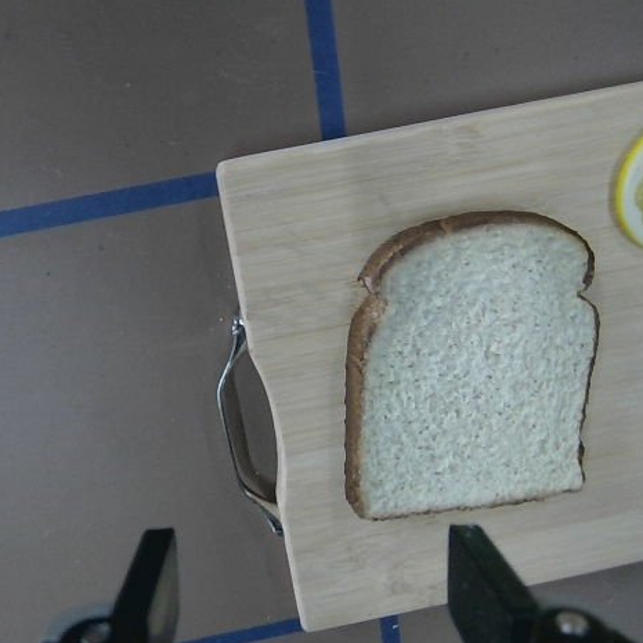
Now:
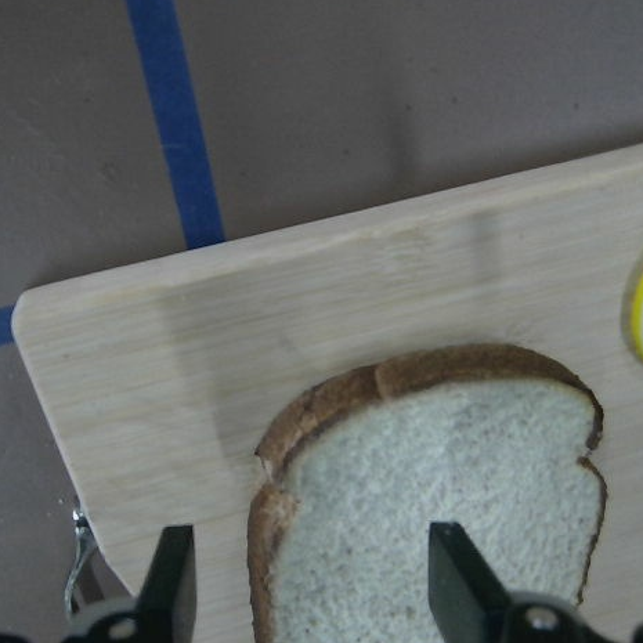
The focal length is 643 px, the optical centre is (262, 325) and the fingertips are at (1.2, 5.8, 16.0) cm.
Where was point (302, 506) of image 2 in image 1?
[389, 308]
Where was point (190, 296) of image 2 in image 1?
[326, 161]
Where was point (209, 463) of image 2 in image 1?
[327, 284]
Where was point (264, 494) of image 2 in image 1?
[362, 308]
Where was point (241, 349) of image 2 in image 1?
[355, 201]
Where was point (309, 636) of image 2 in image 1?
[386, 422]
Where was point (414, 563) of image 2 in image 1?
[462, 369]
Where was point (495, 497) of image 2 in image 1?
[520, 318]
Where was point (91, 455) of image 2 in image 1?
[254, 270]
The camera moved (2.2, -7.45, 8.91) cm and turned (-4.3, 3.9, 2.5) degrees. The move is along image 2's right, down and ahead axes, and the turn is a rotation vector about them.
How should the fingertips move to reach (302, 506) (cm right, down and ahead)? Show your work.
In image 1: (389, 308)
Lens distortion: small
Without the rotation = (389, 308) rotated by (4.3, -3.9, -2.5) degrees = (343, 255)
Shift in y = 255 - 506 = -251 px
Pixels from centre = 255 - 325 = -70 px
Depth = (focal length × move down - pixels from centre × move ahead) / shift = (643 × (-7.45) - (-70) × 8.91) / (-251) = (-4790.35 - (-623.7)) / (-251) = -4166.65 / (-251) = 16.6 cm
Right of the camera = (x - centre x) × depth / focal length = (302 - 262) × 16.6 / 643 = 1.0 cm
Down from the camera = (y - centre y) × depth / focal length = (506 - 325) × 16.6 / 643 = 4.7 cm
Offset = (right, down, depth) - fingertips = (1.0, 4.7, 16.6) - (1.2, 5.8, 16.0) = (-0.2, -1.1, 0.6) cm
Is that point where the fingertips would close? maybe
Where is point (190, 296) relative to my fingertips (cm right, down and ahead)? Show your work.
In image 1: (326, 161)
Lens distortion: small
Without the rotation = (326, 161) rotated by (4.3, -3.9, -2.5) degrees = (275, 108)
Shift in y = 108 - 296 = -188 px
Pixels from centre = 108 - 325 = -217 px
Depth = (focal length × move down - pixels from centre × move ahead) / shift = (643 × (-7.45) - (-217) × 8.91) / (-188) = (-4790.35 - (-1933.47)) / (-188) = -2856.88 / (-188) = 15.2 cm
Right of the camera = (x - centre x) × depth / focal length = (190 - 262) × 15.2 / 643 = -1.7 cm
Down from the camera = (y - centre y) × depth / focal length = (296 - 325) × 15.2 / 643 = -0.7 cm
Offset = (right, down, depth) - fingertips = (-1.7, -0.7, 15.2) - (1.2, 5.8, 16.0) = (-2.9, -6.5, -0.8) cm
Is that point where the fingertips would close? no
